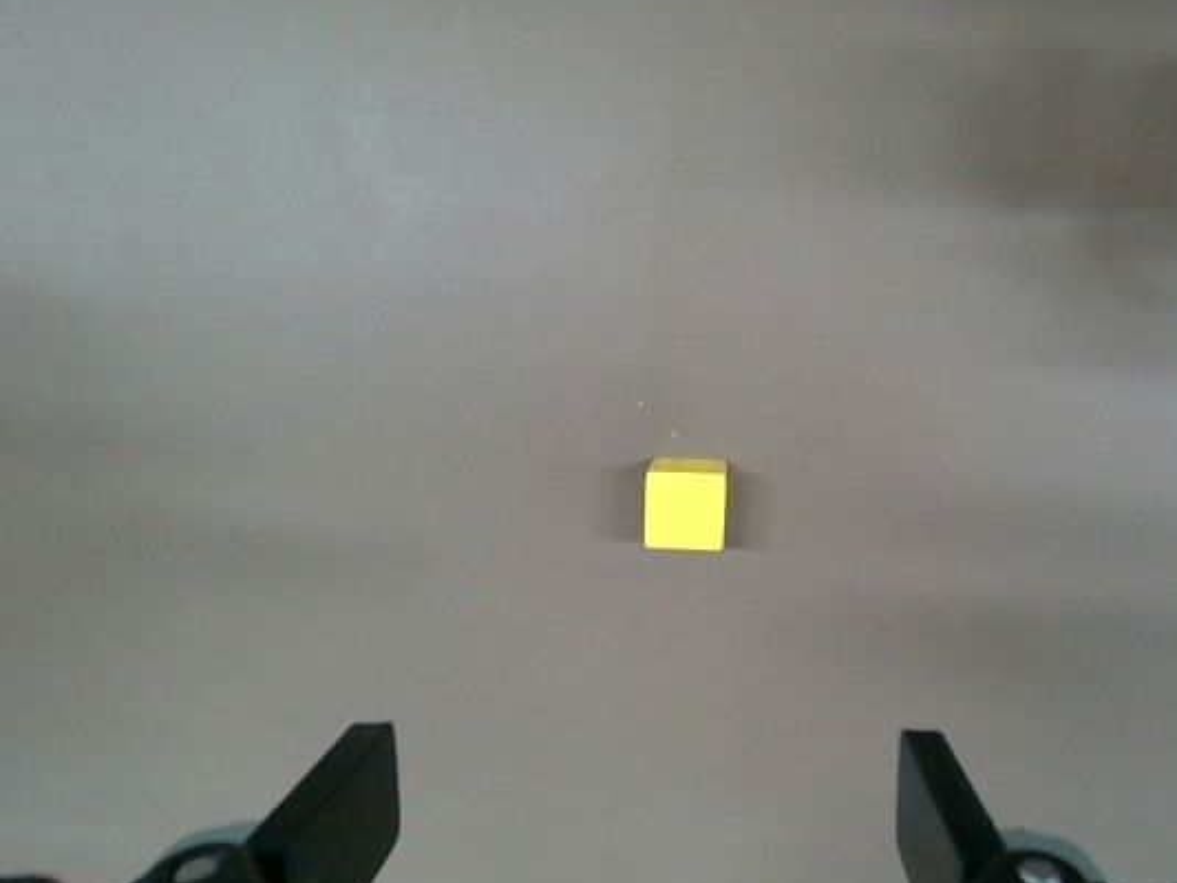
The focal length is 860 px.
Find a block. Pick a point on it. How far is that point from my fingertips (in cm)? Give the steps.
Where the fingertips would meet: at (655, 751), depth ≈ 16.4 cm
Block: at (687, 508), depth ≈ 53.3 cm
Ahead = object depth - fingertip depth = 53.3 - 16.4 = 36.9 cm
Right of the fingertips ≈ -0.4 cm
Down from the fingertips ≈ -1.7 cm
Total distance = sqrt(ahead^2 + right^2 + down^2) = sqrt(36.9^2 + (-0.4)^2 + (-1.7)^2) = 36.9 cm
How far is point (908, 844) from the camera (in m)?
0.138
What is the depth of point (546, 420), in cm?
57.8
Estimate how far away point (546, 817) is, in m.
0.626
